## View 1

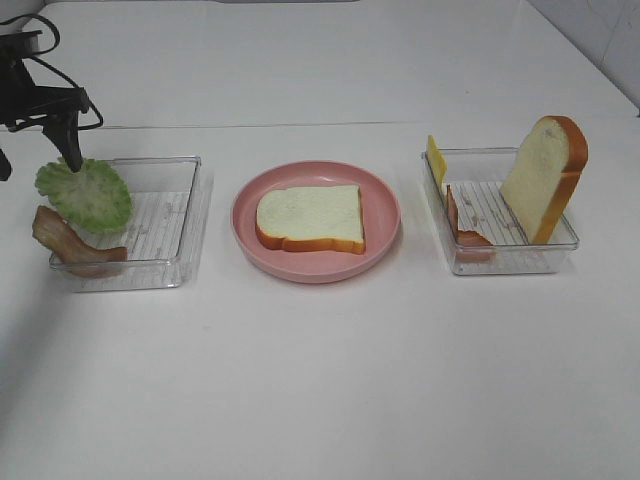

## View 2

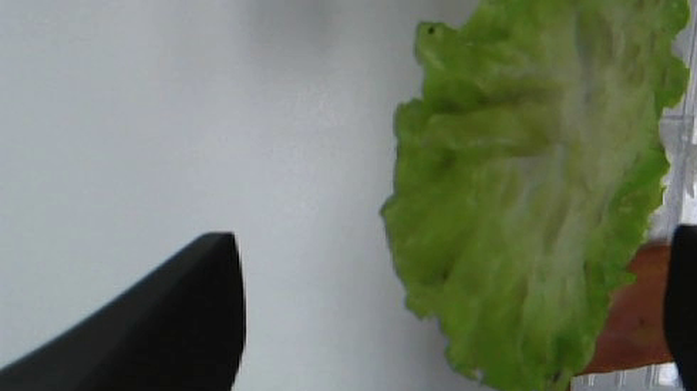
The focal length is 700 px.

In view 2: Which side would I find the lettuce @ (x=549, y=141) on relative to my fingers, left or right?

right

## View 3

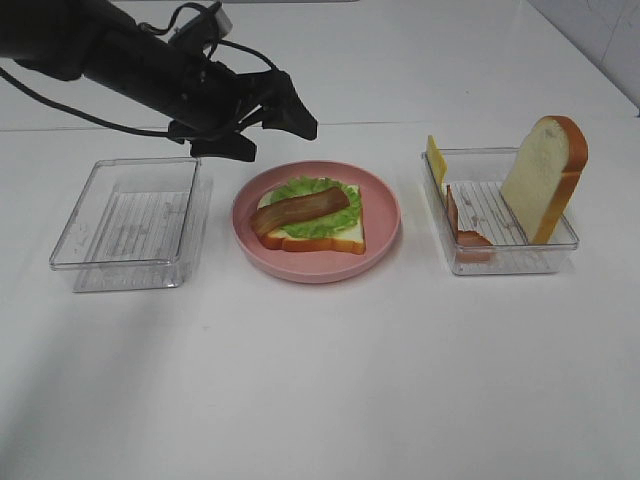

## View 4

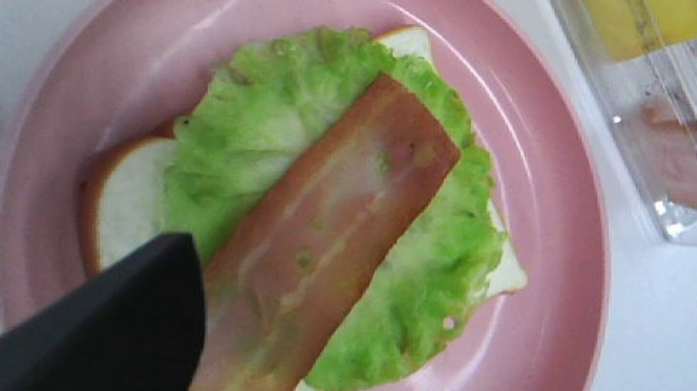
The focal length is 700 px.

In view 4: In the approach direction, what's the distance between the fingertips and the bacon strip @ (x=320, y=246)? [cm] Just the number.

8.1

